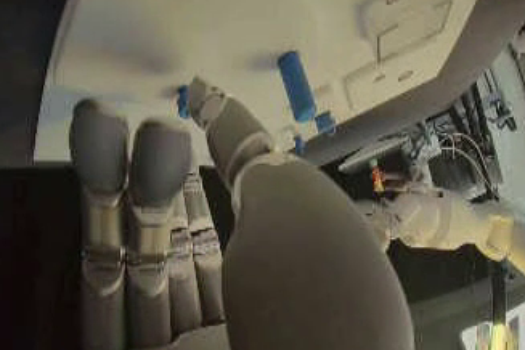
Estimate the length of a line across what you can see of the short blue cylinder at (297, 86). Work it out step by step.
Real span: about 4.1 cm
Edge pixels: (287, 53), (307, 120)
Span in the image = sqrt((307 - 287)^2 + (120 - 53)^2) = 70 px
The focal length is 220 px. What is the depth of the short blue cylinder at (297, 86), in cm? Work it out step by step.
Depth = focal length * real span / span in the image = 220 * 4.1 / 70 = 12.9 cm
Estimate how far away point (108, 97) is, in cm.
11.9
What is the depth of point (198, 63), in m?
0.12
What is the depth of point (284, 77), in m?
0.14
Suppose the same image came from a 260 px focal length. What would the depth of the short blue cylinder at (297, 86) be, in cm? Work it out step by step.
Depth = focal length * real span / span in the image = 260 * 4.1 / 70 = 15.2 cm
